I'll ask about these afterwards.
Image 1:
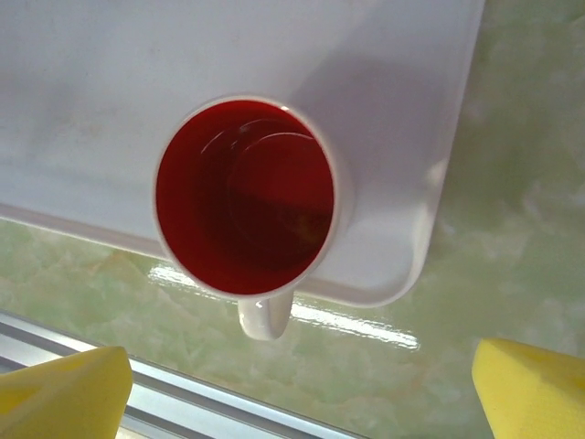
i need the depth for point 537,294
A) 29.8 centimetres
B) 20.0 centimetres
B
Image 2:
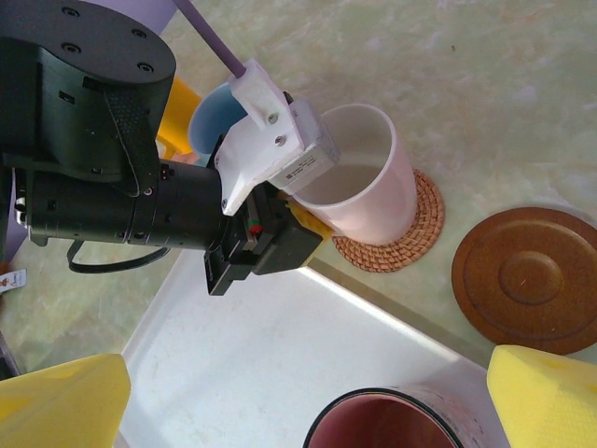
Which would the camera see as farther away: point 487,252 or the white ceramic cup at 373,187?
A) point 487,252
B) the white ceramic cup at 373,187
A
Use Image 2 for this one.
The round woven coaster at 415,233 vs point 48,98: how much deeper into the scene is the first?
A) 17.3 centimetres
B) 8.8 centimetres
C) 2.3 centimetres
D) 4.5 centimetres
A
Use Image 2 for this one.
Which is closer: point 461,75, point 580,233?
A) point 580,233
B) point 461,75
A
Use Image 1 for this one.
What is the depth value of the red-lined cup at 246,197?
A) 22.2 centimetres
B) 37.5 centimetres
A
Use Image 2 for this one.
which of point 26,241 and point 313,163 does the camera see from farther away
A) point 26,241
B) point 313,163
A
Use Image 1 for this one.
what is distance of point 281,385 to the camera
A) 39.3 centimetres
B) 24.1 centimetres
B
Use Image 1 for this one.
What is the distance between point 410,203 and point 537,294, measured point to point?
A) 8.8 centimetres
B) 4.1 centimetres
A
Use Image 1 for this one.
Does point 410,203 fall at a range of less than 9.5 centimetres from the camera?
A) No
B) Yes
A
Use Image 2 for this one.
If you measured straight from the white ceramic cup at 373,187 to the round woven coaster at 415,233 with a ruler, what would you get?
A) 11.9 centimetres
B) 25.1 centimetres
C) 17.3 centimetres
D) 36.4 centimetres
A
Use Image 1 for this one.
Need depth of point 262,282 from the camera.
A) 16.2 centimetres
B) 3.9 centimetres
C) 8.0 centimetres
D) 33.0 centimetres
A
